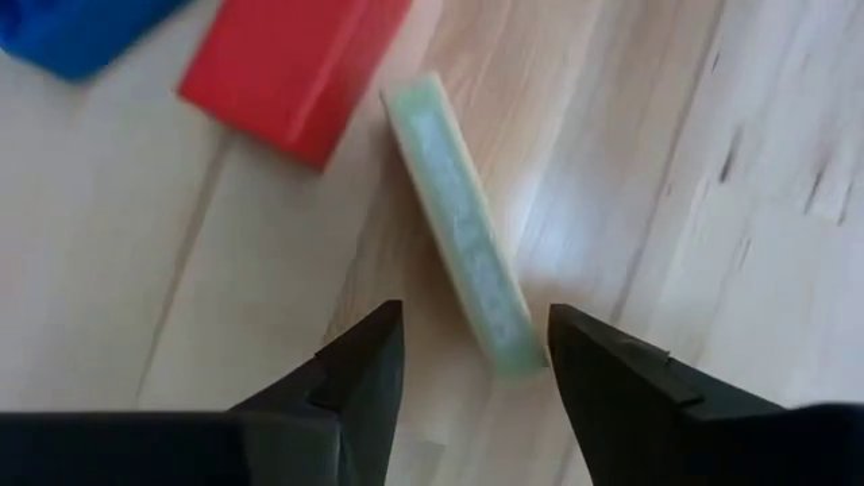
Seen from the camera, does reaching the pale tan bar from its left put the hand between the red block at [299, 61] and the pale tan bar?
yes

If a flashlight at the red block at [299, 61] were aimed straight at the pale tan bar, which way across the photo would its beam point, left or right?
right

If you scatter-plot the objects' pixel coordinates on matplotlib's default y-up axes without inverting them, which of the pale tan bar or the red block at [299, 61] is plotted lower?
the red block

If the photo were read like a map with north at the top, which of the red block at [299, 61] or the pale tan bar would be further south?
the pale tan bar

